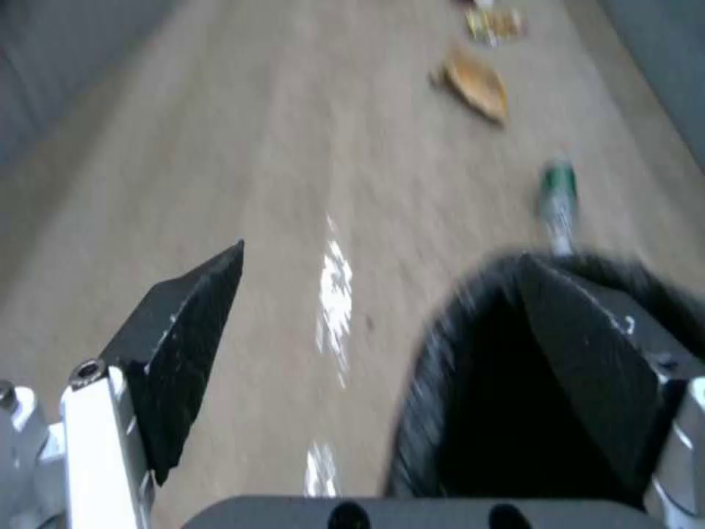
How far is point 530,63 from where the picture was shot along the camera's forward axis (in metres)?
0.908

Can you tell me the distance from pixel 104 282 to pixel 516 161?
2.433 ft

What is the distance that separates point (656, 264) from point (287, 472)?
0.650 m

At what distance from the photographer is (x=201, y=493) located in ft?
1.329

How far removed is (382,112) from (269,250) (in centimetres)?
35.2

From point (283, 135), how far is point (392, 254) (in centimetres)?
29.7

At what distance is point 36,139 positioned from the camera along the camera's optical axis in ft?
2.141

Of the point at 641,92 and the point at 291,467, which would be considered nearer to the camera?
the point at 291,467

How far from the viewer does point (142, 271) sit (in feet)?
1.770

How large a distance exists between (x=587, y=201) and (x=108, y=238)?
0.840m

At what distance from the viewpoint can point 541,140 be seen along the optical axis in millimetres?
757

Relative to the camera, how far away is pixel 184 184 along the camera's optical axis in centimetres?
63.5

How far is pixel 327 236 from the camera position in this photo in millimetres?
597

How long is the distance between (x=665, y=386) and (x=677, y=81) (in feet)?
3.353

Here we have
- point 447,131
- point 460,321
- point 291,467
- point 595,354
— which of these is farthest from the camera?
point 447,131

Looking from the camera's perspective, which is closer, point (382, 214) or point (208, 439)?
point (208, 439)

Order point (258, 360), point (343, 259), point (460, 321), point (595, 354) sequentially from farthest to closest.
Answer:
point (343, 259) > point (258, 360) > point (460, 321) > point (595, 354)

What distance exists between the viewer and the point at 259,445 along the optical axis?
1.425 feet

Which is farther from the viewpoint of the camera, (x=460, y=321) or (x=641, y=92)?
(x=641, y=92)

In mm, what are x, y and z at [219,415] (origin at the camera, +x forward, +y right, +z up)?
(448, -166, -142)

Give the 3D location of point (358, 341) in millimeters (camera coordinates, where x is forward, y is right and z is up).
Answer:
(511, 8, -82)

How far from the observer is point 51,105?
66.8cm

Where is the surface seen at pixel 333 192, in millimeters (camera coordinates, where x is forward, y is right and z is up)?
(646, -35, 95)
